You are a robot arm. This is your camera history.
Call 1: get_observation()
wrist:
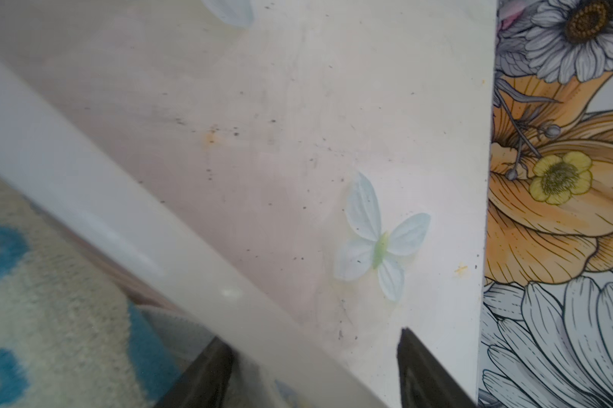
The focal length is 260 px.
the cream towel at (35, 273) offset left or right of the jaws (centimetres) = left by 8
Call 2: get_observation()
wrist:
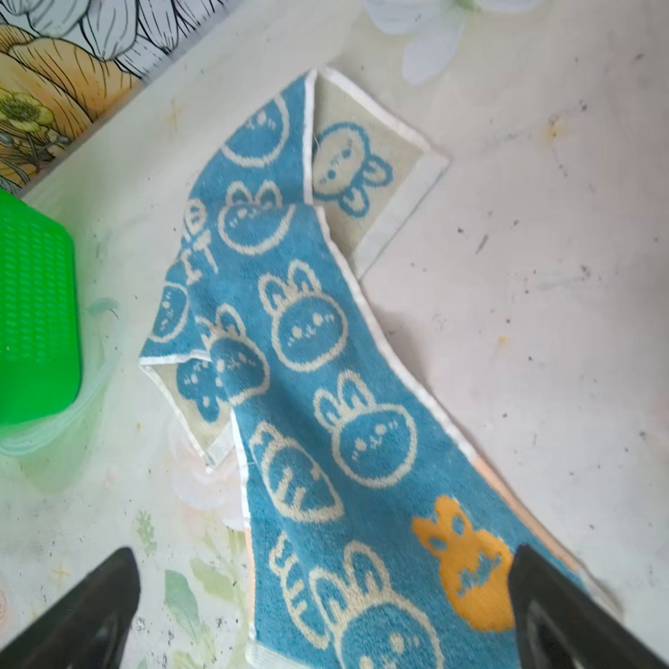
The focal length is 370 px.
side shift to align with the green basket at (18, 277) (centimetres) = left by 27
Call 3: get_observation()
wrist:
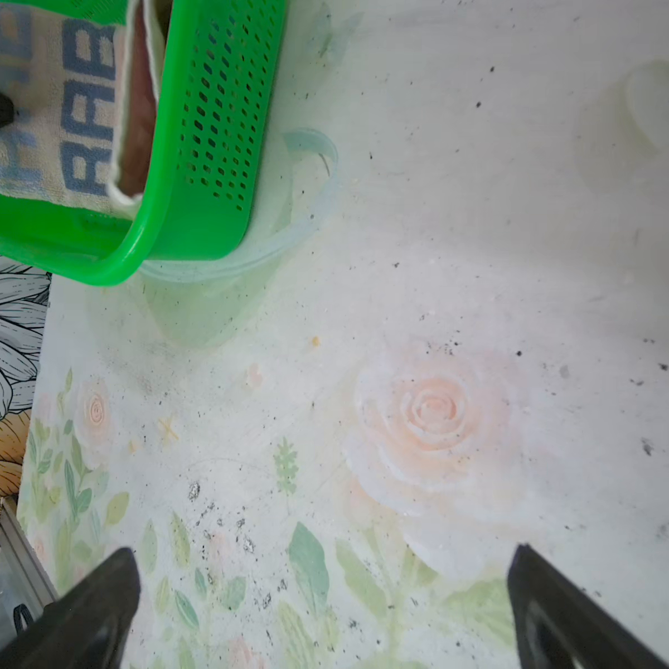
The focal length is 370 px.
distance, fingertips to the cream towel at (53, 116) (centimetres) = 36
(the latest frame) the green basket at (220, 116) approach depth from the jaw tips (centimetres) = 20
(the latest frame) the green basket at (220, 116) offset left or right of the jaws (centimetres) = left by 6
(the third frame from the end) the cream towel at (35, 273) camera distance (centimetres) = 8
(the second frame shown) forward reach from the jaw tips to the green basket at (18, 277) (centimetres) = 27
